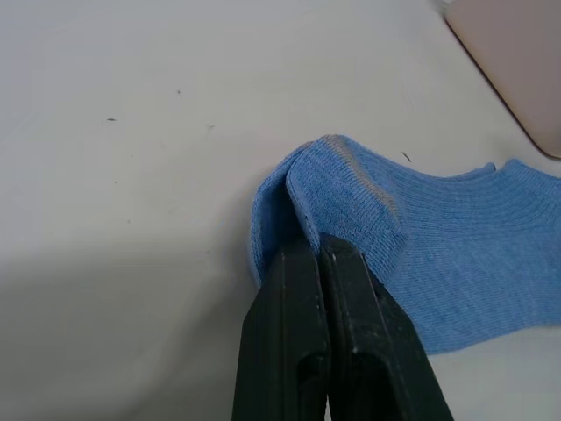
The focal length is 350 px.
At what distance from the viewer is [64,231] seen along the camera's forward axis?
4.01 inches

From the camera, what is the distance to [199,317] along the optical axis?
104 millimetres

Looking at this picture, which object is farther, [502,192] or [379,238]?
[502,192]

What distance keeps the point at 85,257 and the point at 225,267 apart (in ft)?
0.138

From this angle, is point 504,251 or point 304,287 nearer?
point 304,287

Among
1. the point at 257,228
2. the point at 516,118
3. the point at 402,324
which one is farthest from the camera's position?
the point at 516,118

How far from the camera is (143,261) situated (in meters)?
0.106

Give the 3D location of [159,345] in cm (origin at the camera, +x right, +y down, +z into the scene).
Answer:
(-3.4, 3.8, 9.7)

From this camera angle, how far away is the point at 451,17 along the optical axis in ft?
1.279

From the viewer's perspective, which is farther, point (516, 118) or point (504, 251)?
point (516, 118)

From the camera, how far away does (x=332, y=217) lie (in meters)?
0.100

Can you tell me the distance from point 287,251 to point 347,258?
0.013 metres

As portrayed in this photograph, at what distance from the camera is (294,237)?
94mm

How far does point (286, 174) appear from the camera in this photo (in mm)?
98

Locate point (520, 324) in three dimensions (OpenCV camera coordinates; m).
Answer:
(0.101, 0.048, 0.143)

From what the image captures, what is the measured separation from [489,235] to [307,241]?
0.118 metres

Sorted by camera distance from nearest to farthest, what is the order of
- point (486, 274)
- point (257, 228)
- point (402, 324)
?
1. point (402, 324)
2. point (257, 228)
3. point (486, 274)

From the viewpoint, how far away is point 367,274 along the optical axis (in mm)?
72

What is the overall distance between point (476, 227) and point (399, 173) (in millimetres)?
51

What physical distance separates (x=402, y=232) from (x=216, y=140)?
0.273 feet

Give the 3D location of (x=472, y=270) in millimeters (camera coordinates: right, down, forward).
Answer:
(77, 25, 138)

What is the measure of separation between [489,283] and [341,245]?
0.097 meters

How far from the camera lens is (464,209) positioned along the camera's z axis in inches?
6.16
